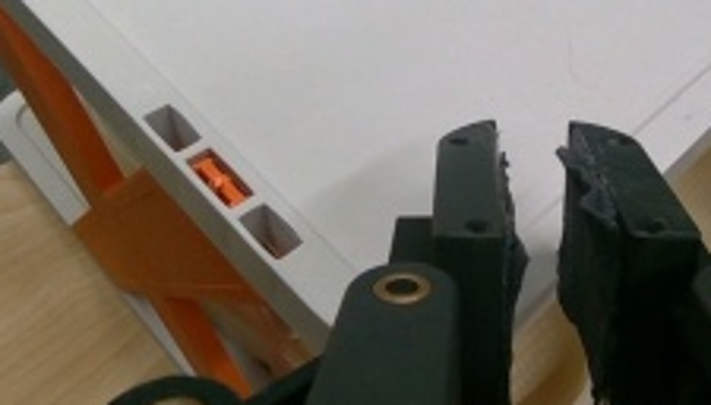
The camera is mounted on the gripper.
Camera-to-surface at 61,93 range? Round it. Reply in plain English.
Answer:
Its depth is about 7 inches.
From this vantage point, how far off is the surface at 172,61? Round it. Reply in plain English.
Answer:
5 inches, roughly.
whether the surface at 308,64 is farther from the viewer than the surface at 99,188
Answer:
no
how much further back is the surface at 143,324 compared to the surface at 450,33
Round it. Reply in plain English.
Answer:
About 6 inches further away.
